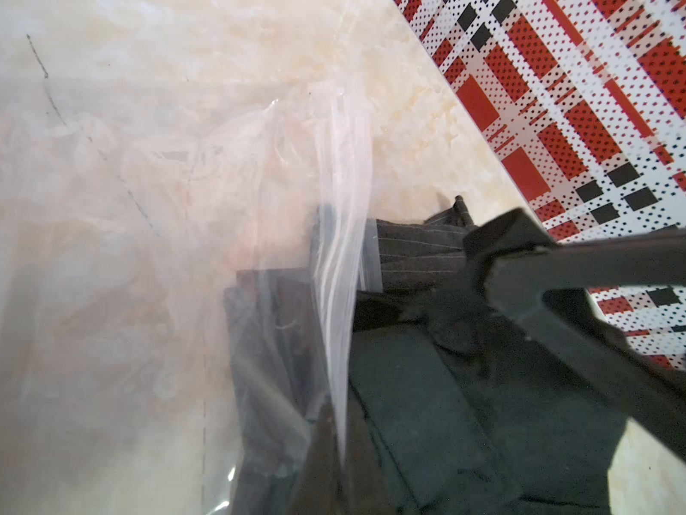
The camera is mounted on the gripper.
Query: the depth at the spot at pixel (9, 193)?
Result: 14.7 centimeters or so.
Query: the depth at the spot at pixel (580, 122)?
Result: 34.0 centimeters or so.
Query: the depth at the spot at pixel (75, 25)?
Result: 19.0 centimeters or so.
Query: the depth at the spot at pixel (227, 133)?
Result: 21.1 centimeters or so.
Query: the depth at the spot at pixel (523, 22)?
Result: 34.1 centimeters or so.
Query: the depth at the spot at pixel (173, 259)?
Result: 17.0 centimeters or so.
